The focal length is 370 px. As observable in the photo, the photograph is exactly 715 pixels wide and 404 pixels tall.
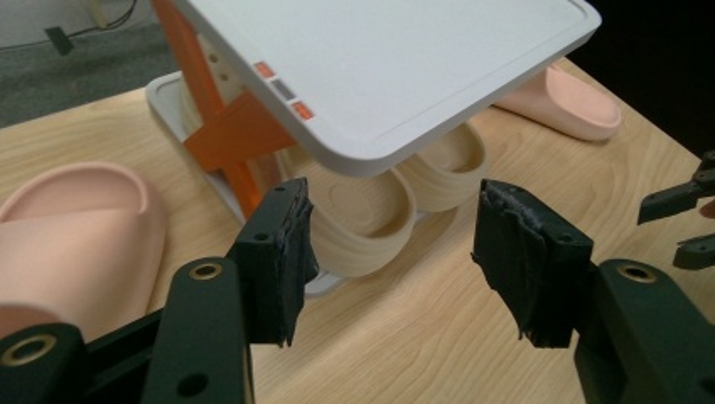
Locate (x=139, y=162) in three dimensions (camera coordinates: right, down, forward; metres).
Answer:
(-0.186, -0.034, 0.309)

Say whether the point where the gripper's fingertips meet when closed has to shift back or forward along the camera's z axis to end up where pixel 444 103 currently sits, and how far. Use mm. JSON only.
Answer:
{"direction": "forward", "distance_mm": 55}

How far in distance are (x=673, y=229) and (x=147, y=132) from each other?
0.556m

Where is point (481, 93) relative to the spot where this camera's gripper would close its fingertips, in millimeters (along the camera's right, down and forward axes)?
(50, -55, 65)

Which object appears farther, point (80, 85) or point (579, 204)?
point (80, 85)

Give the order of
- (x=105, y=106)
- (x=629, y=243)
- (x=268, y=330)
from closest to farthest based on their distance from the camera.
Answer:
(x=268, y=330)
(x=105, y=106)
(x=629, y=243)

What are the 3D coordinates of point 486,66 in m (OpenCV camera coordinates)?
(0.067, -0.071, 0.191)

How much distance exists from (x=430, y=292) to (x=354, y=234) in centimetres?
10.1

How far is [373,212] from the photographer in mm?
281

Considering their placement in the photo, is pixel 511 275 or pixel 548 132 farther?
pixel 548 132

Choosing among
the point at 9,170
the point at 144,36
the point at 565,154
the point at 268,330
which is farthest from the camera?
the point at 144,36

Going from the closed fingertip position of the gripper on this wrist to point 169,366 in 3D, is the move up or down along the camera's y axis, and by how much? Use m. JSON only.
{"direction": "down", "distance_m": 0.021}

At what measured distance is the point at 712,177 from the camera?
0.262 metres

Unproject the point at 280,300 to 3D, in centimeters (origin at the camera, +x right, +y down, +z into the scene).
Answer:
(-1.6, 2.1, 7.8)

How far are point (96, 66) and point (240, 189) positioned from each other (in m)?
1.298

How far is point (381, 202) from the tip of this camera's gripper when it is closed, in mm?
173

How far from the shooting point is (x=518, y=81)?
0.643 ft

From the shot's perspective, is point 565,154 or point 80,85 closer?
point 565,154

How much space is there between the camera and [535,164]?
0.413 meters

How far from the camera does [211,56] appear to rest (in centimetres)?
19.4

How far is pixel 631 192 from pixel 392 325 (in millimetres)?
343

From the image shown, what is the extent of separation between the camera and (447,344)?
0.282 metres

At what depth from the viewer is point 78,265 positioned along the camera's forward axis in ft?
0.630

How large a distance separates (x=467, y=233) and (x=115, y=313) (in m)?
0.279

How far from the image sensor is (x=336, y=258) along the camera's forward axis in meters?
0.257

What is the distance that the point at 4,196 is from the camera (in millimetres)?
271

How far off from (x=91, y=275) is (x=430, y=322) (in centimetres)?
22.9
